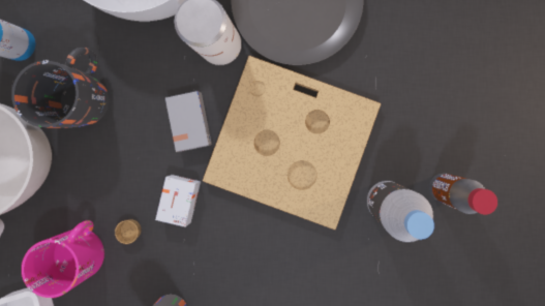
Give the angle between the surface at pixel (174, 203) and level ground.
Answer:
0°
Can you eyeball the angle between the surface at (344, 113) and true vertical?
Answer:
90°
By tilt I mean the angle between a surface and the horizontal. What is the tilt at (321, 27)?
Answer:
0°
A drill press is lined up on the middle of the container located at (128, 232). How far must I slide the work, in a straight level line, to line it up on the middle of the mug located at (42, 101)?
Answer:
0.22 meters
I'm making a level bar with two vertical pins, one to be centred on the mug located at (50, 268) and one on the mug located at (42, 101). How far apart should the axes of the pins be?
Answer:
0.24 meters
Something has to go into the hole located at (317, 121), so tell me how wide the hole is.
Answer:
0.04 meters
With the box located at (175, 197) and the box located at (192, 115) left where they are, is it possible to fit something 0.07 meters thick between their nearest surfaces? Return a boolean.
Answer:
false
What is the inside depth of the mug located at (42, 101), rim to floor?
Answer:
0.09 meters
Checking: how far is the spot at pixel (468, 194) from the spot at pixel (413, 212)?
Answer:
0.09 meters
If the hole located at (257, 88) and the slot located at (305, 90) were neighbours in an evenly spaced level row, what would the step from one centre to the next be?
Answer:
0.07 meters
